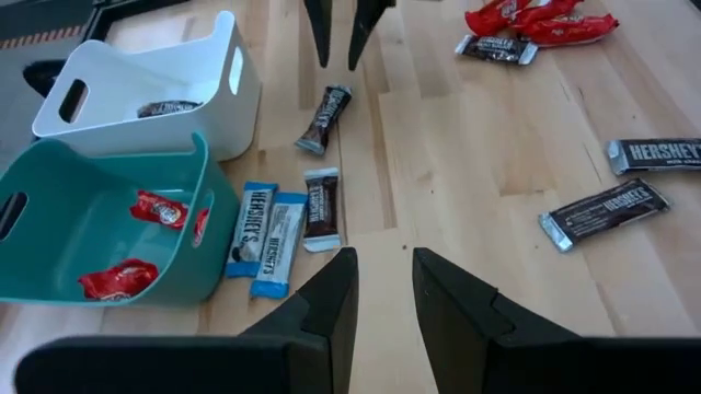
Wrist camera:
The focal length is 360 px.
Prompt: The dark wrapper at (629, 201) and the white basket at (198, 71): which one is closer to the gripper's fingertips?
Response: dark wrapper

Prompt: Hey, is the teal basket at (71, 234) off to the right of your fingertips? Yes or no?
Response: No

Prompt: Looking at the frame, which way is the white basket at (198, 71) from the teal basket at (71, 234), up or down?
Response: up

